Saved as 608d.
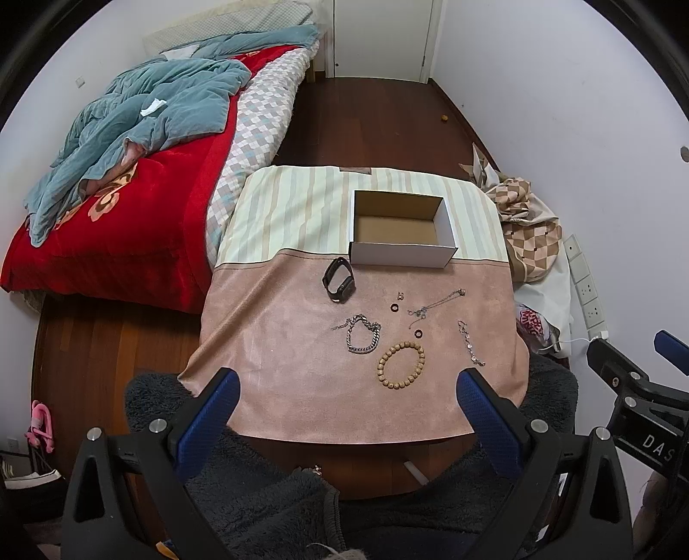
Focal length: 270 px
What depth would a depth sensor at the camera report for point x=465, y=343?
Approximately 414 mm.

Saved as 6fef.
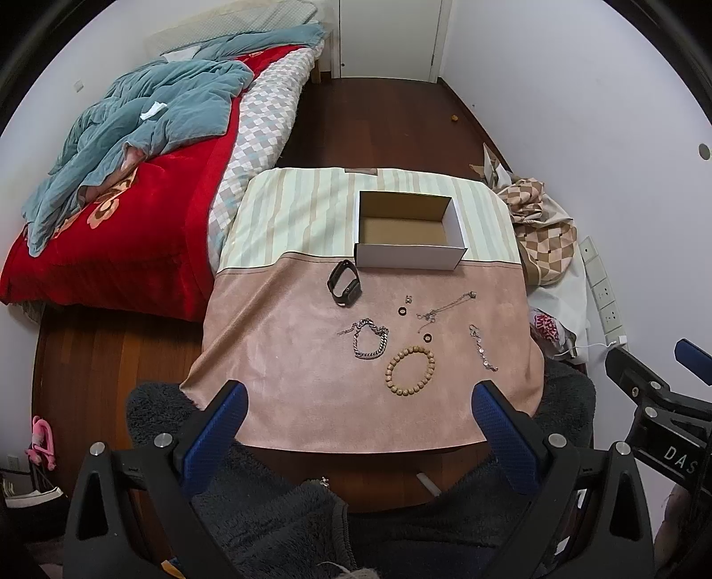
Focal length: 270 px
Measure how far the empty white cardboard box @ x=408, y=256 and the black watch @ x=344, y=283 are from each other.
That's roughly 116 mm.

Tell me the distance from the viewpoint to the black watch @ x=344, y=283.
Its depth is about 456 mm.

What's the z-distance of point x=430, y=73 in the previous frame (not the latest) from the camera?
It's roughly 1718 mm from the lens.

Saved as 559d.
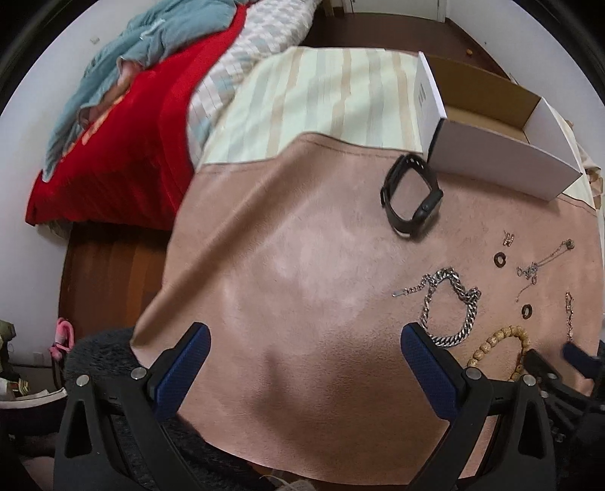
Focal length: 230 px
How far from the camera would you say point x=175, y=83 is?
Point x=175, y=83 sits about 243 mm away.

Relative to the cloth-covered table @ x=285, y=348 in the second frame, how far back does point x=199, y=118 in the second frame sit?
Approximately 129 mm.

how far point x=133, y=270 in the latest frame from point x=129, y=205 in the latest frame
Looks like 526 mm.

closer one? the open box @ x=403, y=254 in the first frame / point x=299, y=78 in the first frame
The open box @ x=403, y=254 in the first frame is nearer.

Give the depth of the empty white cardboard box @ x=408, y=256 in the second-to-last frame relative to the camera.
About 433 mm from the camera.

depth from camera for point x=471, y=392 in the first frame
It's roughly 96 mm from the lens.

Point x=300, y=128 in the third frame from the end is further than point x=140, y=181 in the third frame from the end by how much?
Just about 882 mm.

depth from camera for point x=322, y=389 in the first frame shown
Roughly 381 mm from the viewpoint.

